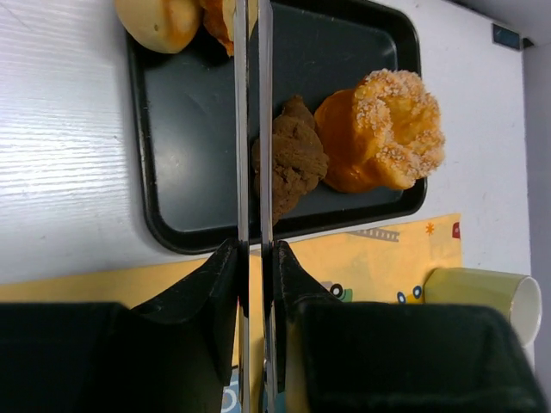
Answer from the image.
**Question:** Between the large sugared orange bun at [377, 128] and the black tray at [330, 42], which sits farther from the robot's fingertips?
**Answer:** The black tray

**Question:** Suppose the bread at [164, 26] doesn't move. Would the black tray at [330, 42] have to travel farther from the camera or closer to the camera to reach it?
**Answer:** Closer

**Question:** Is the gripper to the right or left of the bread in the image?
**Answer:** Right

